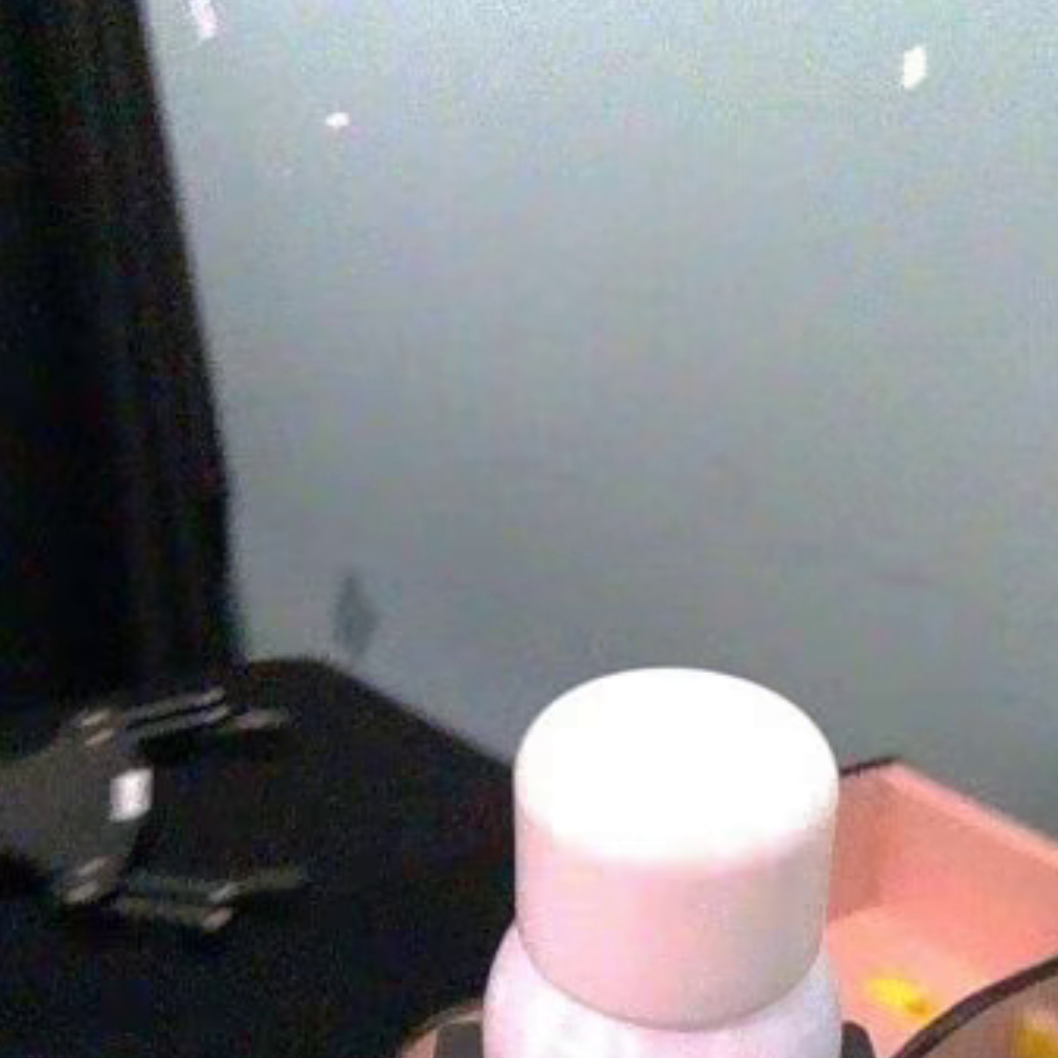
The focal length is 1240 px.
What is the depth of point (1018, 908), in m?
0.375
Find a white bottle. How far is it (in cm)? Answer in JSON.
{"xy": [660, 1009], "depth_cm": 11.8}
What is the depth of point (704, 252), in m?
0.532
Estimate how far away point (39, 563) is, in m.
0.978
